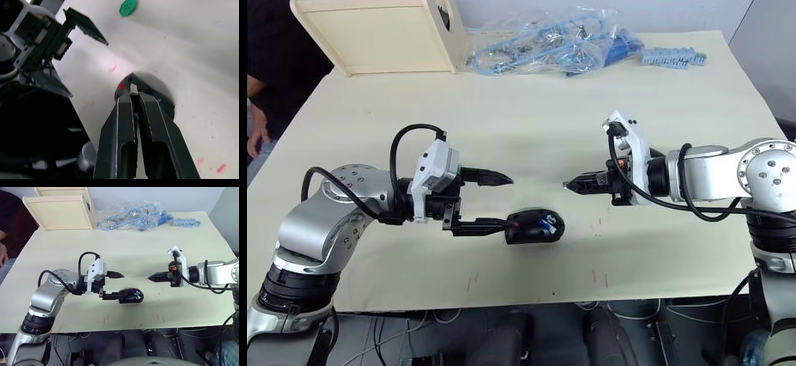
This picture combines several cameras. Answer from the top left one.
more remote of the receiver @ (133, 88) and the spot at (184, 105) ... the spot at (184, 105)
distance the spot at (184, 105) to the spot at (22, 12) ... 23.1 cm
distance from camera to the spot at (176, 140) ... 6.0 cm
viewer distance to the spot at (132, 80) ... 22.6 cm
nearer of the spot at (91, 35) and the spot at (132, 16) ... the spot at (91, 35)
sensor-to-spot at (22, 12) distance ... 17.3 cm
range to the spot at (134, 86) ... 10.6 cm
